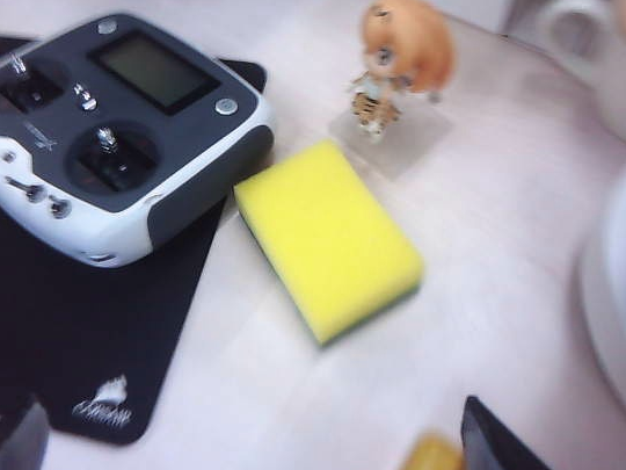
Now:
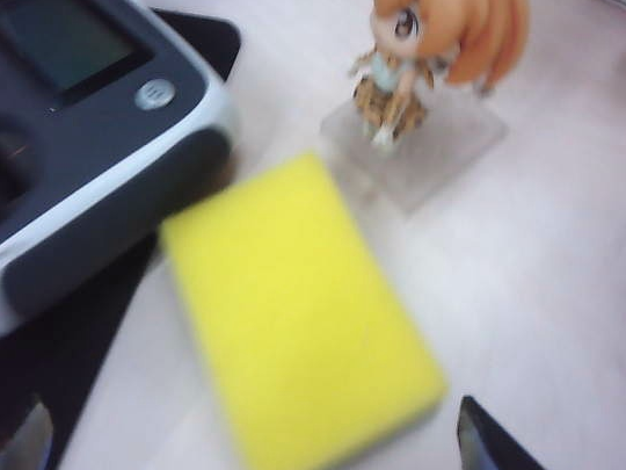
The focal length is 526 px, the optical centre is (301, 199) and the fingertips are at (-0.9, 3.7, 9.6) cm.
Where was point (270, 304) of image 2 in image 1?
[313, 227]
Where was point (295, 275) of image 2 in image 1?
[327, 210]
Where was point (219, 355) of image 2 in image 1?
[284, 258]
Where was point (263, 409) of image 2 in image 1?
[316, 284]
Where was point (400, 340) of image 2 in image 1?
[396, 241]
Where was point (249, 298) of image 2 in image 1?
[299, 225]
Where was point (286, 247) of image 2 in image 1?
[320, 194]
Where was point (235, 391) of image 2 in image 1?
[297, 277]
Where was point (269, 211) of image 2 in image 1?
[306, 174]
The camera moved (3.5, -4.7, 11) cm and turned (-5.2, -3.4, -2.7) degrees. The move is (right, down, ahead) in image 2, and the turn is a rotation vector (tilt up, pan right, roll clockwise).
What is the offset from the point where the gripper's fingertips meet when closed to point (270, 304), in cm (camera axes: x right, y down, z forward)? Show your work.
Match in image 1: (313, 227)
Lens distortion: small
With the camera's turn undone = (313, 227) rotated by (5.2, 3.4, 2.7) degrees = (344, 181)
Disparity in y = 181 - 304 = -123 px
Pixels from centre = 181 - 199 = -18 px
Depth = (focal length * move down - pixels from centre * move ahead) / disparity = (526 * (-4.7) - (-18) * 11) / (-123) = (-2472.2 - (-198)) / (-123) = -2274.2 / (-123) = 18.5 cm
Right of the camera = (x - centre x) * depth / focal length = (270 - 301) * 18.5 / 526 = -1.1 cm
Down from the camera = (y - centre y) * depth / focal length = (304 - 199) * 18.5 / 526 = 3.7 cm
From the fingertips = (right, down, depth) - fingertips = (-1.1, 3.7, 18.5) - (-0.9, 3.7, 9.6) = (-0.2, 0.0, 8.9) cm
Would the fingertips close on that exact spot? no
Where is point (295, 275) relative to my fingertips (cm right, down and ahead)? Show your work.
Match in image 1: (327, 210)
Lens distortion: small
With the camera's turn undone = (327, 210) rotated by (5.2, 3.4, 2.7) degrees = (359, 164)
Disparity in y = 164 - 275 = -111 px
Pixels from centre = 164 - 199 = -35 px
Depth = (focal length * move down - pixels from centre * move ahead) / disparity = (526 * (-4.7) - (-35) * 11) / (-111) = (-2472.2 - (-385)) / (-111) = -2087.2 / (-111) = 18.8 cm
Right of the camera = (x - centre x) * depth / focal length = (295 - 301) * 18.8 / 526 = -0.2 cm
Down from the camera = (y - centre y) * depth / focal length = (275 - 199) * 18.8 / 526 = 2.7 cm
From the fingertips = (right, down, depth) - fingertips = (-0.2, 2.7, 18.8) - (-0.9, 3.7, 9.6) = (0.7, -1.0, 9.2) cm
Would the fingertips close on that exact spot? no
